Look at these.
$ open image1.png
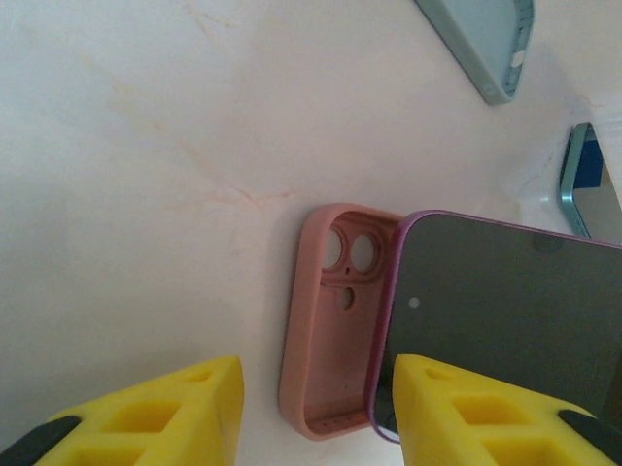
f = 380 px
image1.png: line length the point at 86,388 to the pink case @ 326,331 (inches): 2.7
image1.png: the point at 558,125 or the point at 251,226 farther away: point at 558,125
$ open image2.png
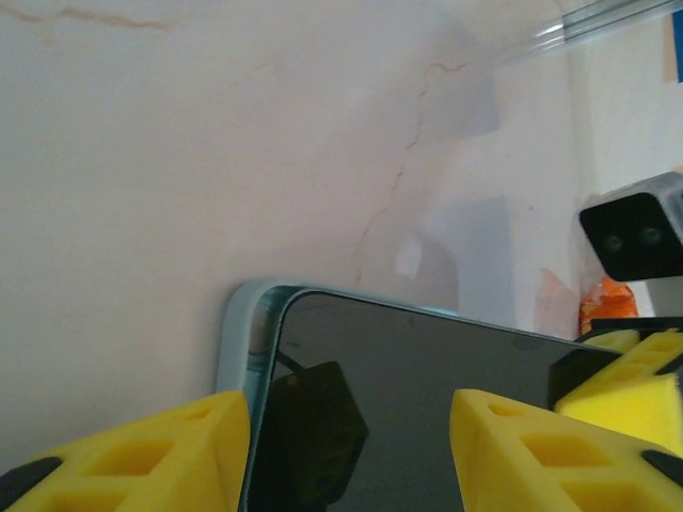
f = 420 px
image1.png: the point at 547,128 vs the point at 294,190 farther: point at 547,128
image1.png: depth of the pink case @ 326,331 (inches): 5.0
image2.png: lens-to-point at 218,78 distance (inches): 4.9
